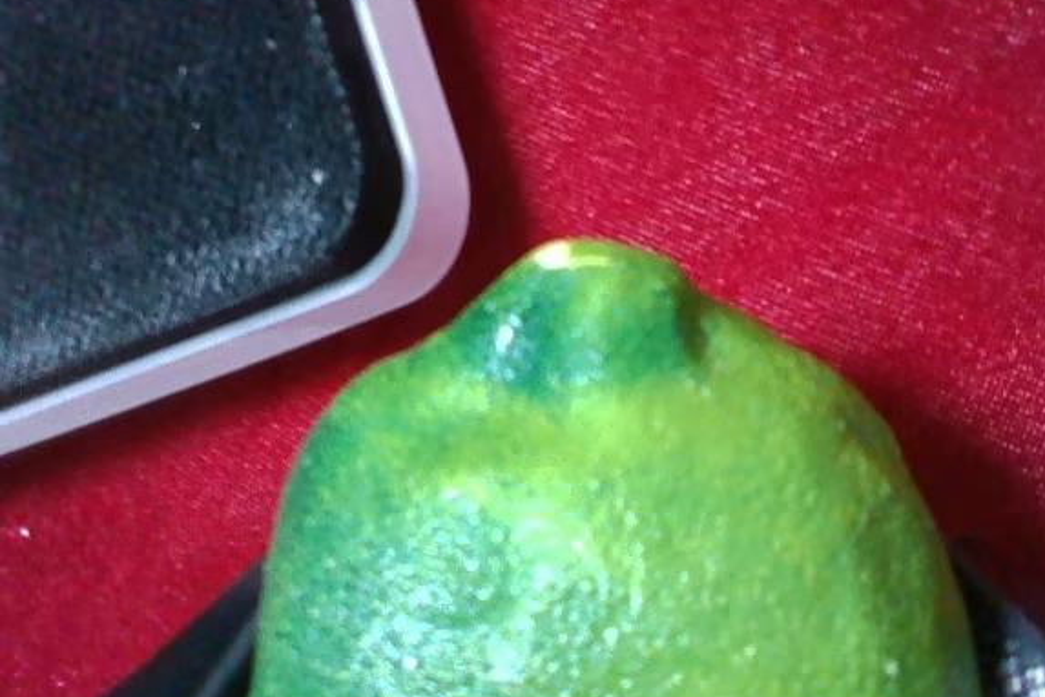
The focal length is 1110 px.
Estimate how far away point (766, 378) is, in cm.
8.7
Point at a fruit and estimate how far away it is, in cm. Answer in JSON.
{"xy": [602, 555], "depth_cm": 7.7}
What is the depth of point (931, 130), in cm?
13.2
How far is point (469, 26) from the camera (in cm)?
14.9
